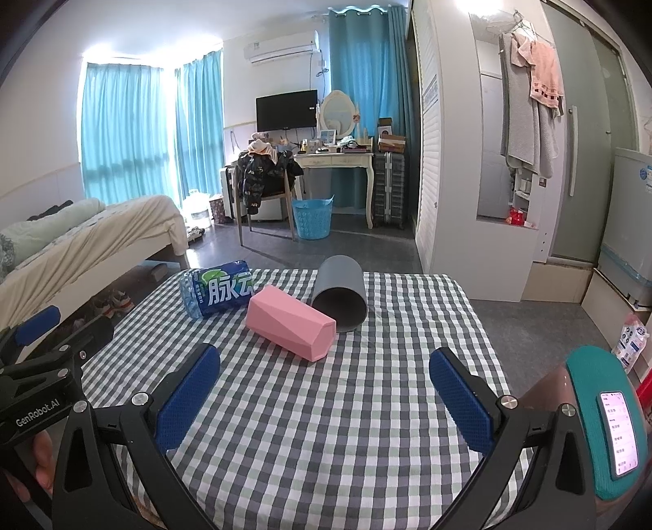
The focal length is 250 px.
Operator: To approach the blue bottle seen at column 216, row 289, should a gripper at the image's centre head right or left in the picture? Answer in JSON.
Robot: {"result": "left"}
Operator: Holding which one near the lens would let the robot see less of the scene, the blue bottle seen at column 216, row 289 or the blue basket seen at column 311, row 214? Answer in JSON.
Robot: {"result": "the blue basket"}
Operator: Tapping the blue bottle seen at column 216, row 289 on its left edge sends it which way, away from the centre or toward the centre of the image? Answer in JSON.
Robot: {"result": "toward the centre"}
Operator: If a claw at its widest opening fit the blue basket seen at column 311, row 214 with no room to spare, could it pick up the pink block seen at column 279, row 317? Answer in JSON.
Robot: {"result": "yes"}
